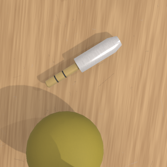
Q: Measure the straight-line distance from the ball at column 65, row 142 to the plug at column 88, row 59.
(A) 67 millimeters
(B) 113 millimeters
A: A
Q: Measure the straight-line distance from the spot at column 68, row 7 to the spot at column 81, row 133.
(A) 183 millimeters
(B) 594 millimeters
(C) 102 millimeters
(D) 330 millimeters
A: C
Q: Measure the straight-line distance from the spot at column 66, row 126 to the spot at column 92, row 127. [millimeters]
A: 20 millimeters
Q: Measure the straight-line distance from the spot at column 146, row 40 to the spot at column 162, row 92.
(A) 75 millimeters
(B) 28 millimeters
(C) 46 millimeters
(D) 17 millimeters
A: C
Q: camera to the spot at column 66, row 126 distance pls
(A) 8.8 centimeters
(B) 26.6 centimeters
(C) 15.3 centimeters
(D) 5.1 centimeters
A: C
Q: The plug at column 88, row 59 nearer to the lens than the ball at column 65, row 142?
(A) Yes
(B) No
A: B
